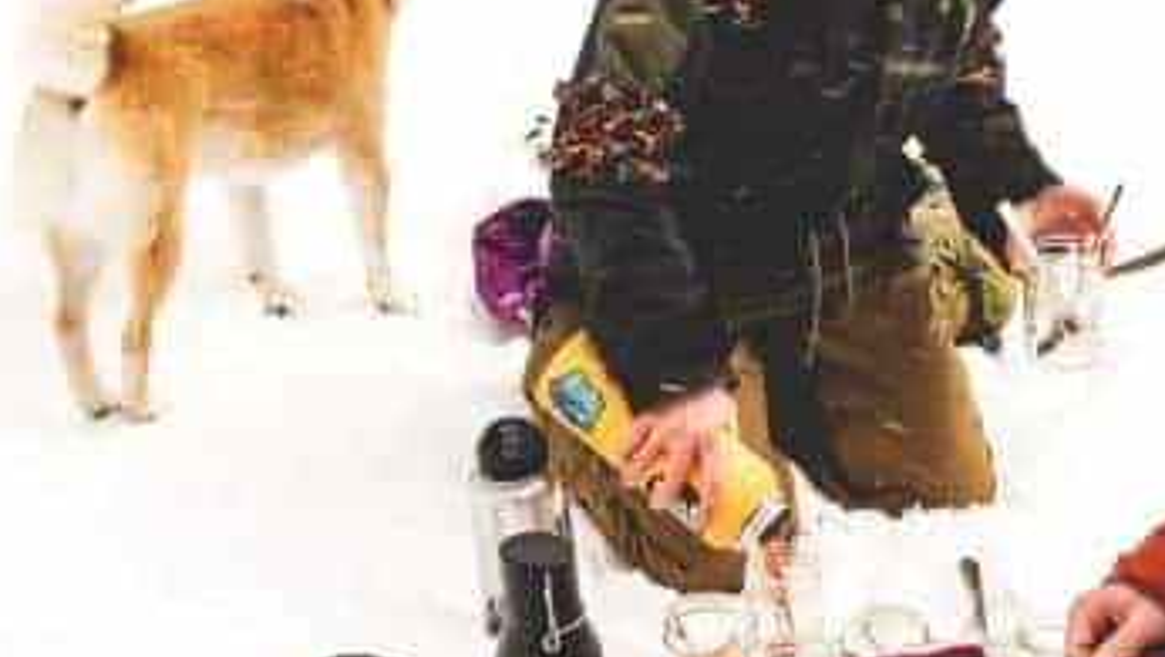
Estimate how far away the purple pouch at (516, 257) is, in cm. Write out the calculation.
Opposite edges: (513, 199), (506, 336)
Physical size ≈ 27.7 cm
Size in the image = √((513 - 506)² + (336 - 199)²) = 137 px
Focal length ≈ 1960 px
Distance = focal length · physical size / size in the image = 1960 · 27.7 / 137 = 396.3 cm
